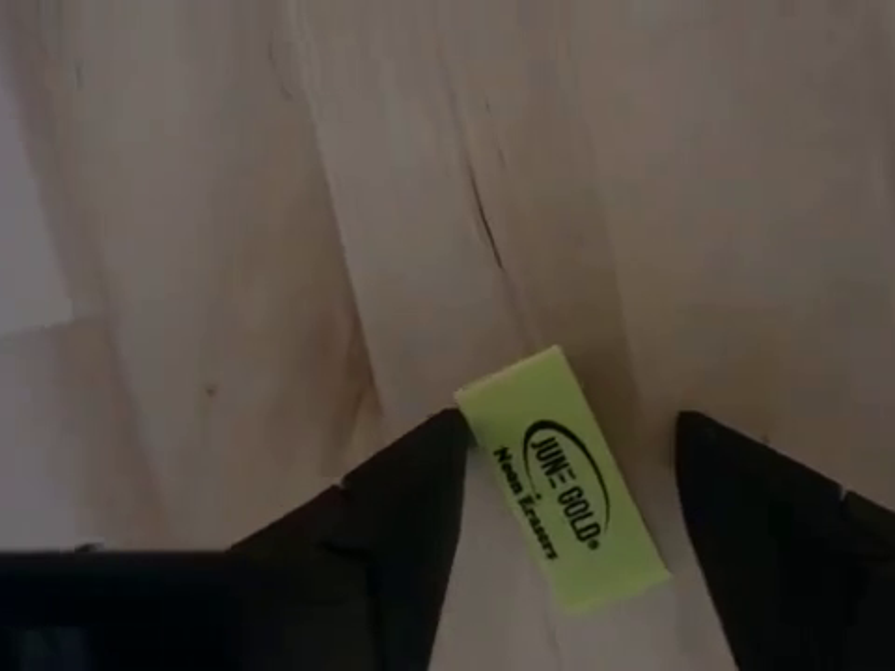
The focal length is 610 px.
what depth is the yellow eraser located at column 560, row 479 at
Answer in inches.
4.2
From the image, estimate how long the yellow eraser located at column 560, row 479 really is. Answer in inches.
1.9
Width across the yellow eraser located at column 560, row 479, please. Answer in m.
0.020
